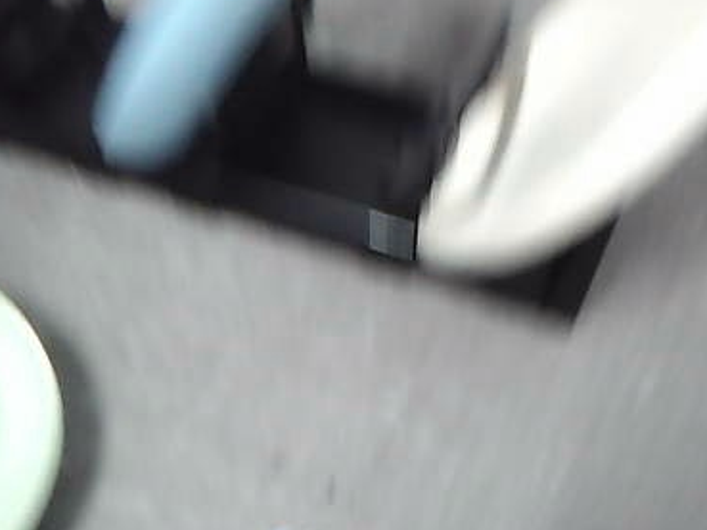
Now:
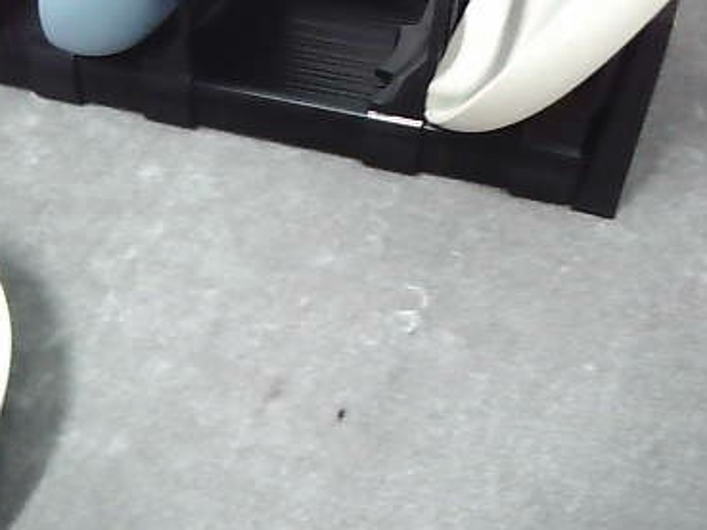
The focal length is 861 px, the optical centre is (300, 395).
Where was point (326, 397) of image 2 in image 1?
[319, 472]
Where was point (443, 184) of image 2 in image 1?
[429, 293]
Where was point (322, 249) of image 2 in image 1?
[323, 341]
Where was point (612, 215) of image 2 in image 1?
[570, 328]
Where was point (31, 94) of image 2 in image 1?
[75, 175]
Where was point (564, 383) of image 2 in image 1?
[518, 476]
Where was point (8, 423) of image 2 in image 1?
[50, 481]
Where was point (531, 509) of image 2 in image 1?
out of view
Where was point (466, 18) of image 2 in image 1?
[459, 138]
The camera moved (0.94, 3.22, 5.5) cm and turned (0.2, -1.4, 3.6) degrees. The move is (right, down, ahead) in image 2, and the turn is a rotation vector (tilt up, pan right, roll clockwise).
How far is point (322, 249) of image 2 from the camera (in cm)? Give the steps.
Same point in image 1: (323, 341)
Lens distortion: small
Corrected for the turn = (323, 341) rotated by (-0.2, 1.4, -3.6) degrees = (341, 342)
Shift in y = 342 - 249 = 93 px
Pixels from centre = 342 - 395 = -53 px
Depth = (focal length * move down - pixels from centre * move ahead) / shift = (861 * 3.22 - (-53) * 5.5) / 93 = (2772.42 - (-291.5)) / 93 = 3063.92 / 93 = 32.9 cm
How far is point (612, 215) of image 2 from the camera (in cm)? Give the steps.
Same point in image 1: (570, 328)
Lens distortion: small
Corrected for the turn = (570, 328) rotated by (-0.2, 1.4, -3.6) degrees = (588, 313)
Shift in y = 313 - 215 = 98 px
Pixels from centre = 313 - 395 = -82 px
Depth = (focal length * move down - pixels from centre * move ahead) / shift = (861 * 3.22 - (-82) * 5.5) / 98 = (2772.42 - (-451)) / 98 = 3223.42 / 98 = 32.9 cm
